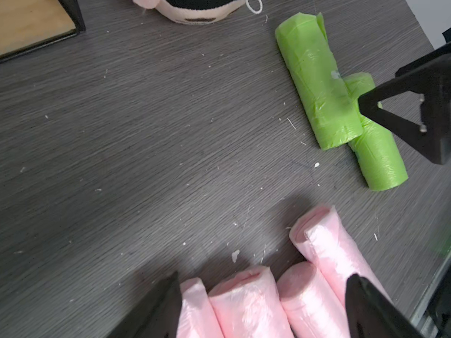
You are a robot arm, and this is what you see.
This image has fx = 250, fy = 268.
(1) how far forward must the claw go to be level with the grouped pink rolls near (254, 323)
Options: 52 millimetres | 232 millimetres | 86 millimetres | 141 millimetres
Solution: 52 millimetres
